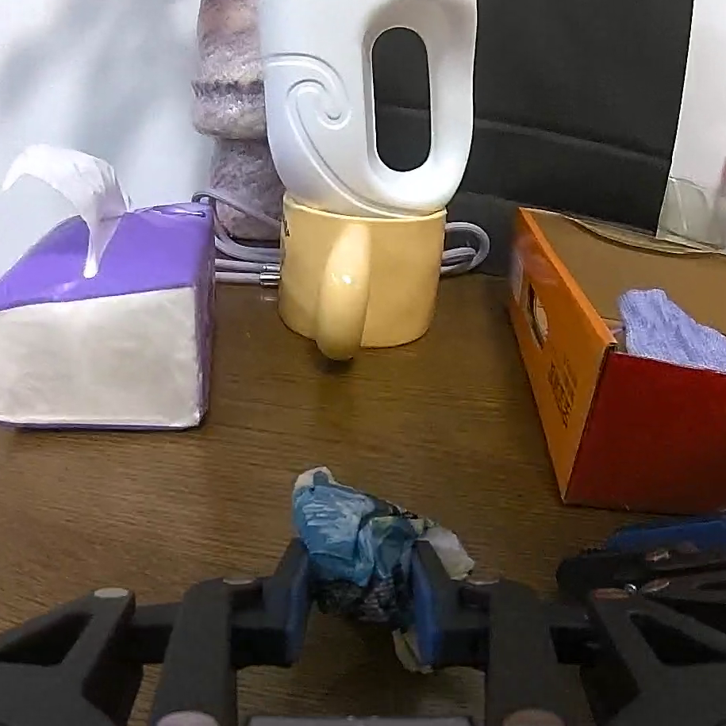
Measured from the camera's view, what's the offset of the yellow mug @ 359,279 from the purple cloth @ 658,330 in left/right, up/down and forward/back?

19 centimetres to the left, then 1 centimetre up, then 7 centimetres back

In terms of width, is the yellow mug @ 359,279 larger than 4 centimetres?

yes

